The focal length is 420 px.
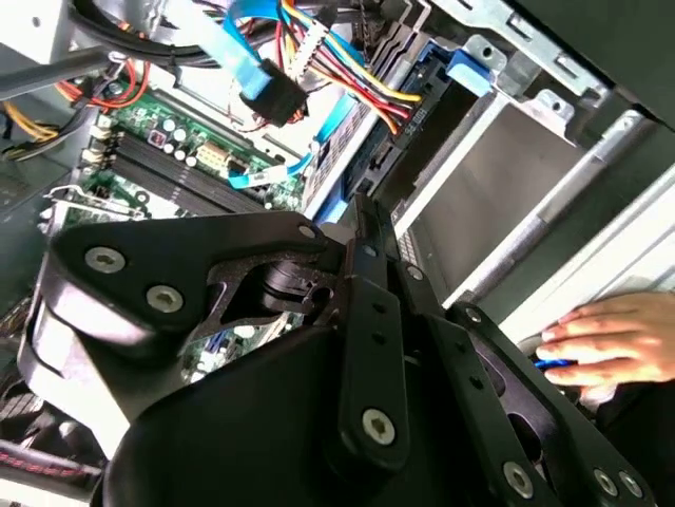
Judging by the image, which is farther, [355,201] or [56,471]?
[56,471]

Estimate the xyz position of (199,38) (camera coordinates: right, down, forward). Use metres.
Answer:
(-0.038, -0.059, 0.115)

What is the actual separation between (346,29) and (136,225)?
0.836 ft

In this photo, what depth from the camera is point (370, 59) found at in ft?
0.87

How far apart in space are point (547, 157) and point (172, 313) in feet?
0.68

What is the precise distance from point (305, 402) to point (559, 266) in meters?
0.15

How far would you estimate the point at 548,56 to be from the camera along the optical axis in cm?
14.4

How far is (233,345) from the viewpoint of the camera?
42.3cm

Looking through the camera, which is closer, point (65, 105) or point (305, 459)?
point (305, 459)

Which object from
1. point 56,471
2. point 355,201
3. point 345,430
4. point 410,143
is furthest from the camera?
point 56,471

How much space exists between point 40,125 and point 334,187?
0.722ft

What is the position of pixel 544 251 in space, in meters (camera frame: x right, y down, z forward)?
(0.090, 0.000, 0.180)

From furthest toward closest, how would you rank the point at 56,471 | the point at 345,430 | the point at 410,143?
the point at 56,471
the point at 410,143
the point at 345,430

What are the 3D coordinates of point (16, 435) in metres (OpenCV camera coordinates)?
(-0.234, 0.135, 0.303)

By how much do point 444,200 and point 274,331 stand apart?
0.671 feet

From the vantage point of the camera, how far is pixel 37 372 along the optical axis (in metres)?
0.08

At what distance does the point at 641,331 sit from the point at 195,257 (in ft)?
1.47

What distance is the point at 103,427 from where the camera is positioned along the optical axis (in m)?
0.07

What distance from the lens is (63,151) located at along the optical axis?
13.07 inches

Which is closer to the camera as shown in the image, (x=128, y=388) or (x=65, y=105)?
(x=128, y=388)

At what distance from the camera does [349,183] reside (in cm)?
19.0

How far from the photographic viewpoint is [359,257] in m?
0.12

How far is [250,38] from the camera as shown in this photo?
23.9cm
